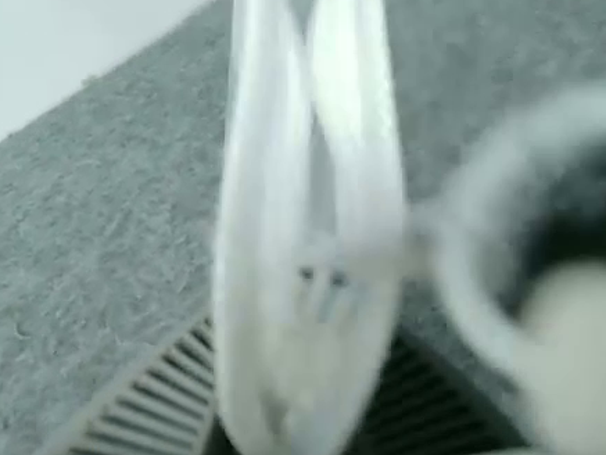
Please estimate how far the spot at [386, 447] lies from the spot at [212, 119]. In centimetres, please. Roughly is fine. Best guess: 29 cm.
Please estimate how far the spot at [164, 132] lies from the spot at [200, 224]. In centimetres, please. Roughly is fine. Best guess: 8 cm.
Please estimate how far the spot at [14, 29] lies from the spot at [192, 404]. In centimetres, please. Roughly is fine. Best guess: 38 cm.
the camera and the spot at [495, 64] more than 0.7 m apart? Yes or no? No
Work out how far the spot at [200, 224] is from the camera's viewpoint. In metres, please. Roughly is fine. The spot at [200, 224] sits about 0.32 m away.
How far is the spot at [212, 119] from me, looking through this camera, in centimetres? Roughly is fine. It's roughly 36 cm from the lens.
